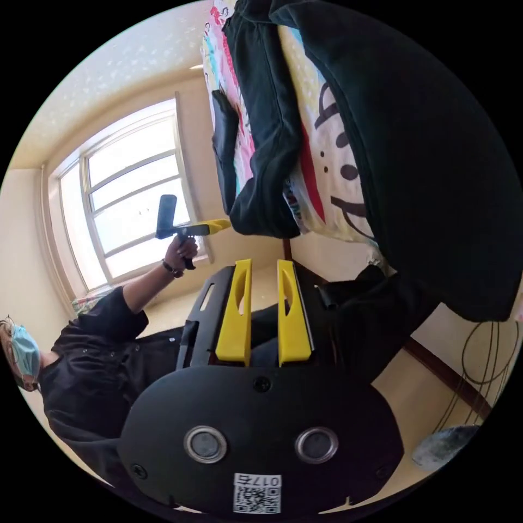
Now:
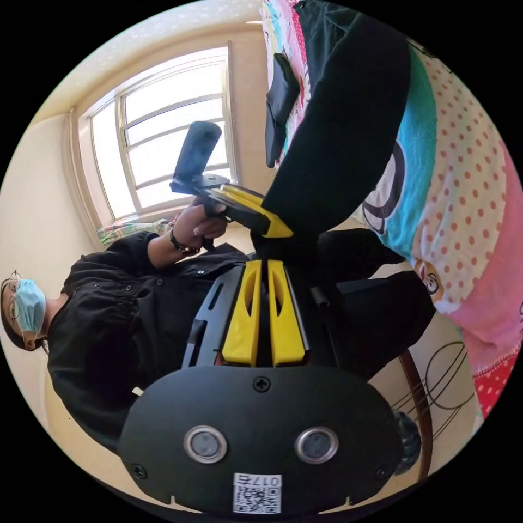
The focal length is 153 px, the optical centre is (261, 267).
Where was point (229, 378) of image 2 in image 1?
on the gripper
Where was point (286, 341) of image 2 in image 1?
moved
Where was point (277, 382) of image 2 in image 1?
on the gripper
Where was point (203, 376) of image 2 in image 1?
on the gripper
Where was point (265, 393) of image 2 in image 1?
on the gripper
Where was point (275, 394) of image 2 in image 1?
on the gripper
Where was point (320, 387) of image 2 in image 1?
on the gripper
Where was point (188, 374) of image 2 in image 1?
on the gripper
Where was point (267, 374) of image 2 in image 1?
on the gripper
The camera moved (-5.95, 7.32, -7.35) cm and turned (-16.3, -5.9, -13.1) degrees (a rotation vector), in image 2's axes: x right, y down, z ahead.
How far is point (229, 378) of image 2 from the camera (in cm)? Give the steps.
In image 1: it moves with the camera, so can't triangulate
Depth by eye ≈ 4.7 cm
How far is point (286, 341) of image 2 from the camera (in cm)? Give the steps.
In image 1: it moved, so can't triangulate
Depth by eye ≈ 6.5 cm
